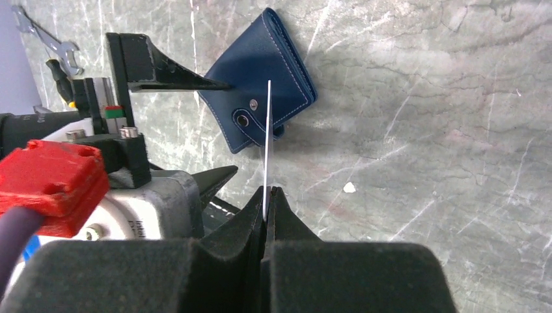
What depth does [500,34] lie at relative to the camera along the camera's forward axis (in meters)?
0.139

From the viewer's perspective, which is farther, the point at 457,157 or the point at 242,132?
the point at 242,132

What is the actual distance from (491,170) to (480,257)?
0.060 metres

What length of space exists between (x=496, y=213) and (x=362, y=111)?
0.329 ft

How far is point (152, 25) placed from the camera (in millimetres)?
294

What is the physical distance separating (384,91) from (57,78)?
1.653ft

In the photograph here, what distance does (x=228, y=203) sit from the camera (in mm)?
319

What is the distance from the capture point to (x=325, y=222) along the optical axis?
0.799 feet

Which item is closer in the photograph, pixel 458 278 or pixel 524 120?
pixel 524 120

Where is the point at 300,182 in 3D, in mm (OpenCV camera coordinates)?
(17, 23, 246)

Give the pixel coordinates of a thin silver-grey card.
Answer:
[268, 130]

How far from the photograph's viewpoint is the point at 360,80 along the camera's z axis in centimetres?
18.7

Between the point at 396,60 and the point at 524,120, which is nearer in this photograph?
the point at 524,120

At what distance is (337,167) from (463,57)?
0.107 metres

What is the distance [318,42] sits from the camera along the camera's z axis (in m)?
0.195

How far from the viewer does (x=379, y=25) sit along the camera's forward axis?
0.556 feet

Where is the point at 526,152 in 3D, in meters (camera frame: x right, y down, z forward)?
(0.130, -0.001, 0.148)

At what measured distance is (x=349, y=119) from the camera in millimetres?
201
